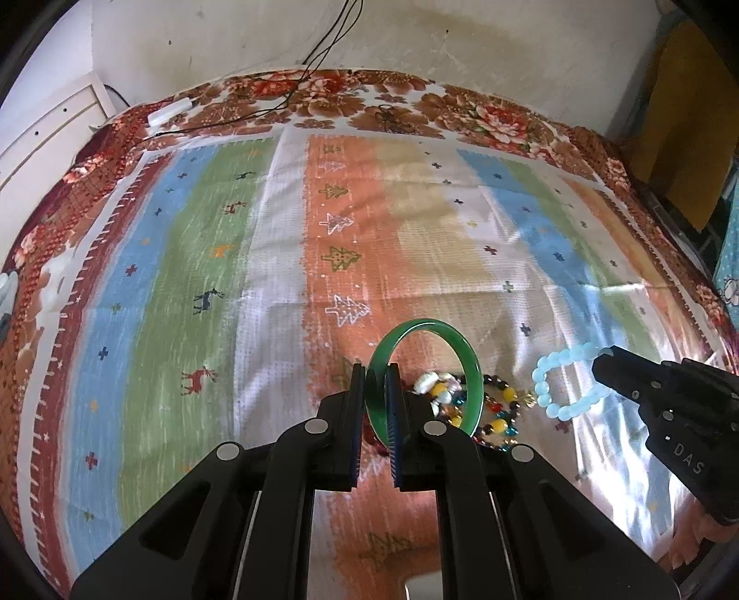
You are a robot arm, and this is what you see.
> Under 100 cm from the camera, pixel (292, 117)? (Y/N)
Y
> In this picture, how far from the camera is pixel (481, 435)? Give it in centimetres.
Somewhere near 21.0 cm.
> Estimate the distance between the camera and pixel (566, 180). Give it in centimetres.
Maybe 59.6 cm.
> Depth ordering question: pixel (531, 361) in front of pixel (477, 170) relative to the camera? (Y/N)
Y
> Give me the range from the camera to pixel (324, 387). Give it in centimetres.
About 22.2 cm.
